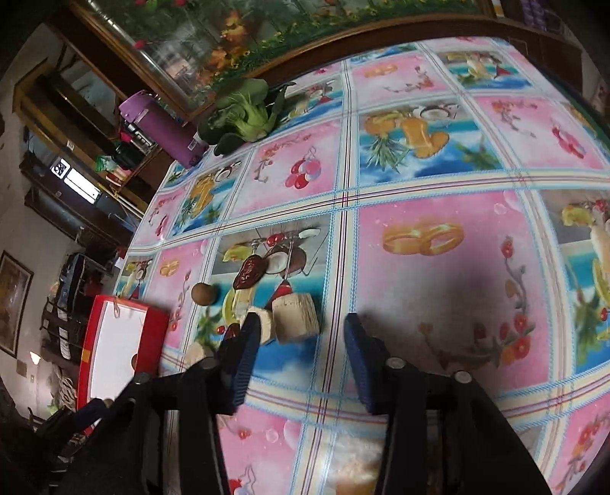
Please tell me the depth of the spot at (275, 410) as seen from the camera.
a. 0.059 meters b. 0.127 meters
b. 0.127 meters
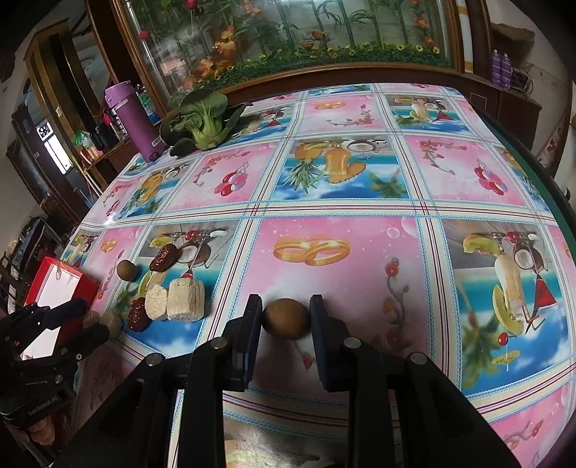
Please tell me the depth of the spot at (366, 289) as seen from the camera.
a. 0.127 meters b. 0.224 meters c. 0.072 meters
a. 0.127 meters
